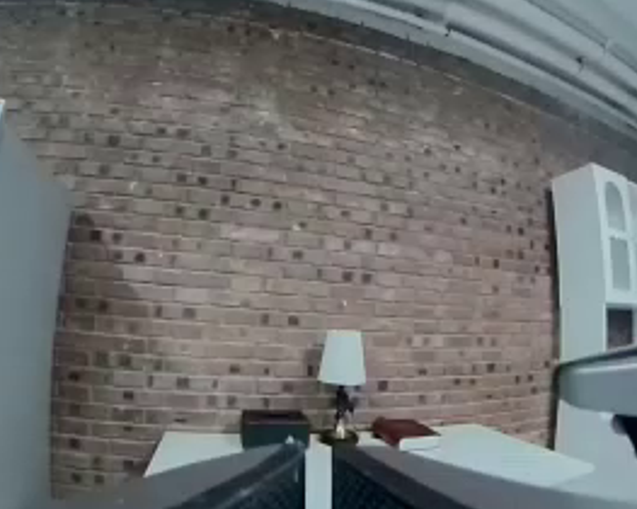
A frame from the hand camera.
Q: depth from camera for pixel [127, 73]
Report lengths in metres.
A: ~1.24 meters
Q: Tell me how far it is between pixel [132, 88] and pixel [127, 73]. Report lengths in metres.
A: ~0.08 meters
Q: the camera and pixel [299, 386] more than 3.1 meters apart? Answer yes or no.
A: No
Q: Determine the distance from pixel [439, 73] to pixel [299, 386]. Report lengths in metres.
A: ~1.60 meters
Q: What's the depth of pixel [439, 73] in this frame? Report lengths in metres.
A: ~1.69 meters
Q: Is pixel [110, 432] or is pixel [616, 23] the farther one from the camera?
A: Pixel [616, 23]
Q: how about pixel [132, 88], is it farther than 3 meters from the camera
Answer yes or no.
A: No
